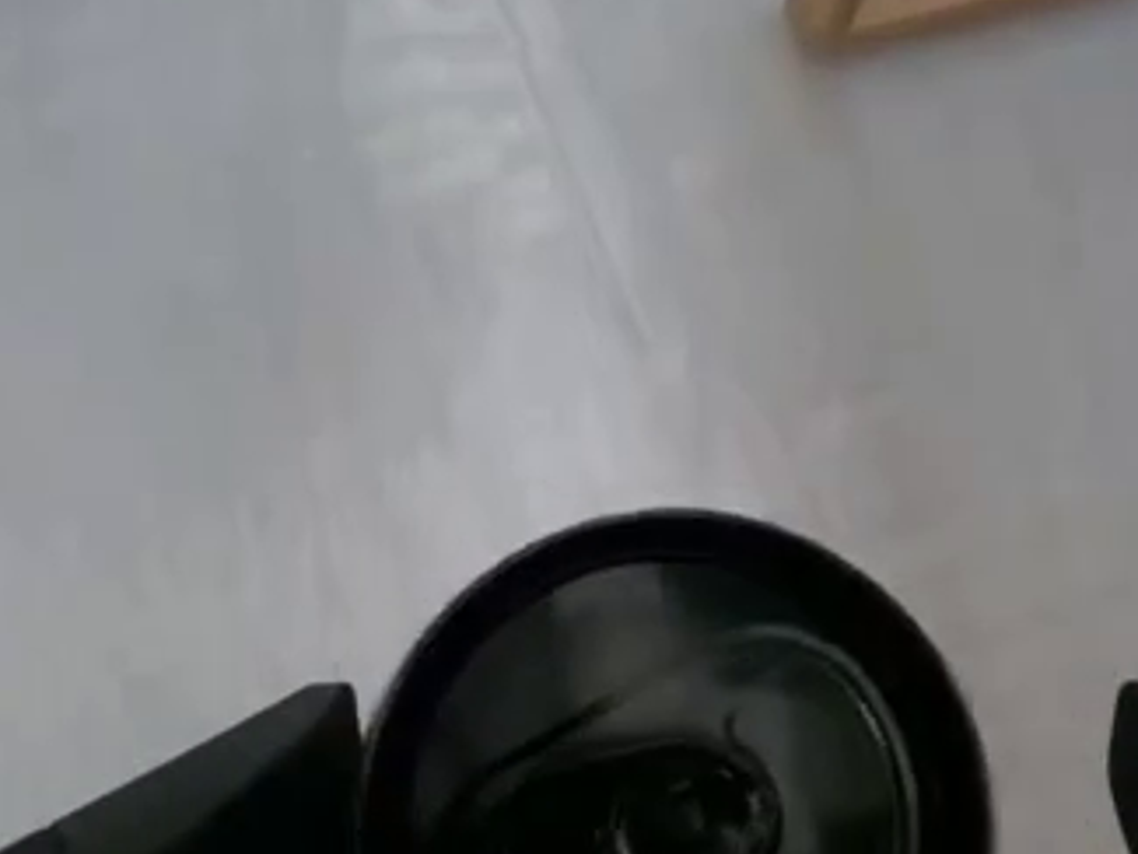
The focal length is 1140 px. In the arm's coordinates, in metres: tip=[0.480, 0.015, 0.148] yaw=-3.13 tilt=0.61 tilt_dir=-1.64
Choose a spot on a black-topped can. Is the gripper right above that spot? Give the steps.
Black-topped can: pixel (667, 834)
Spot straight below the gripper: (743, 758)
Error right in the picture ≈ -0.007 m
Error up in the picture ≈ -0.007 m
Picture right, in the arm's axes = (cos(yaw), sin(yaw)) = (cos(-3.13), sin(-3.13)) = (-1.000, -0.012)
Picture up, in the arm's axes = (-sin(yaw), cos(yaw)) = (0.012, -1.000)
Move = error right × picture right + error up × picture up = -0.007 × (-1.000, -0.012) + (-0.007) × (0.012, -1.000) = (0.007, 0.007) m
Target = tip + move = (0.480, 0.015) + (0.007, 0.007) = (0.487, 0.022) m
Distance to move = √(0.007² + 0.007²) = 0.010 m
Lined up (within 0.02 m)? 0.010 < 0.02, so yes
